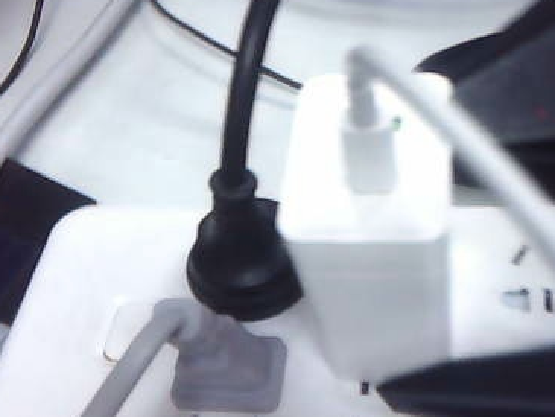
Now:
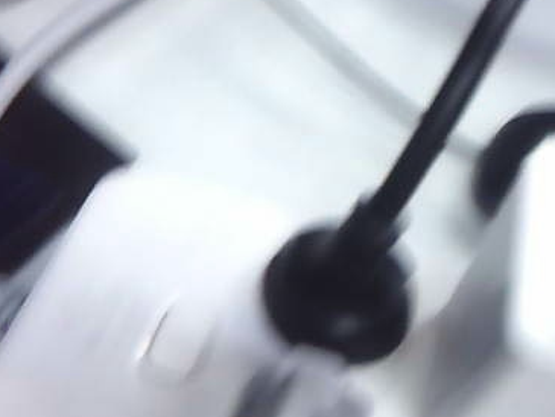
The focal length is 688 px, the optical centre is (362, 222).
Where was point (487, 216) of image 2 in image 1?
hidden
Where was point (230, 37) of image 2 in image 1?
[162, 82]
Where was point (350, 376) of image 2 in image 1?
[268, 324]
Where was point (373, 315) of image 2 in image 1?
[269, 266]
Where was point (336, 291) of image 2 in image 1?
[228, 257]
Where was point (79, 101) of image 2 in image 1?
[49, 171]
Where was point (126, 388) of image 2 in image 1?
[91, 375]
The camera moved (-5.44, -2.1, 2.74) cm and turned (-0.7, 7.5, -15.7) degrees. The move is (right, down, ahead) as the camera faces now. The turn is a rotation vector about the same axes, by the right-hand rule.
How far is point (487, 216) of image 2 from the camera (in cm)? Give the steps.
Match in image 1: hidden, so can't triangulate
Estimated depth ≈ 22.6 cm
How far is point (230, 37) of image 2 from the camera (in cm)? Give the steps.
Match in image 1: (162, 82)
Lens distortion: small
Corrected for the turn = (162, 82) rotated by (0.7, -7.5, 15.7) degrees = (110, 3)
Disparity in x = 110 − 230 = -120 px
Pixels from centre = 110 − 362 = -252 px
Depth = (focal length × move right − pixels from centre × move ahead) ÷ disparity = (688 × (-5.44) − (-252) × 2.74) ÷ (-120) = (-3742.72 − (-690.48)) ÷ (-120) = -3052.24 ÷ (-120) = 25.4 cm
